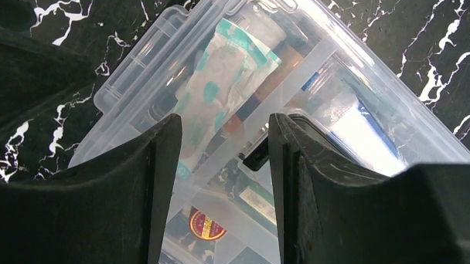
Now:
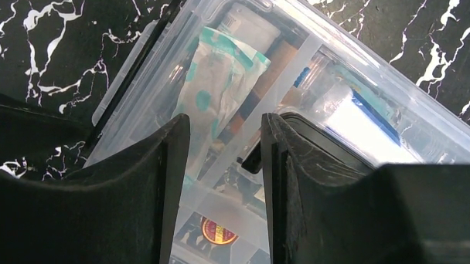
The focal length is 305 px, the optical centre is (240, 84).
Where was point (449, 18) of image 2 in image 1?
[447, 43]
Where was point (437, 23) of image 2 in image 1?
[436, 47]
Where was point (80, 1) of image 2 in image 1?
[87, 2]
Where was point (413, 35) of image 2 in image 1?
[412, 57]
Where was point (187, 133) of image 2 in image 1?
moved
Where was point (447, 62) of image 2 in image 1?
[443, 84]
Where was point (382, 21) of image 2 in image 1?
[384, 41]
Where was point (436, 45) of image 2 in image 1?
[433, 68]
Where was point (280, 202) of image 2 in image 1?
on the gripper
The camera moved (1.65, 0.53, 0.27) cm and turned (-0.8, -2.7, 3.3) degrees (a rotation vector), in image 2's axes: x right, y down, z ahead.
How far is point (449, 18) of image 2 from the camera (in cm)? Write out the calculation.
Match in image 1: (447, 43)
Lens distortion: small
Corrected for the turn = (447, 43) rotated by (0.8, 2.7, -3.3) degrees = (466, 24)
Disparity in x = 466 − 449 = 17 px
Pixels from centre = 466 − 240 = 226 px
Depth = (focal length × move right − pixels from centre × move ahead) / disparity = (305 × 1.65 − 226 × 0.27) / 17 = (503.25 − 61.02) / 17 = 442.23 / 17 = 26.0 cm
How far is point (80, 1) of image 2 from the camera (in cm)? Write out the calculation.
Match in image 1: (87, 2)
Lens distortion: small
Corrected for the turn = (87, 2) rotated by (0.8, 2.7, -3.3) degrees = (100, 8)
Disparity in x = 100 − 80 = 20 px
Pixels from centre = 100 − 240 = -140 px
Depth = (focal length × move right − pixels from centre × move ahead) / disparity = (305 × 1.65 − (-140) × 0.27) / 20 = (503.25 − (-37.8)) / 20 = 541.05 / 20 = 27.1 cm
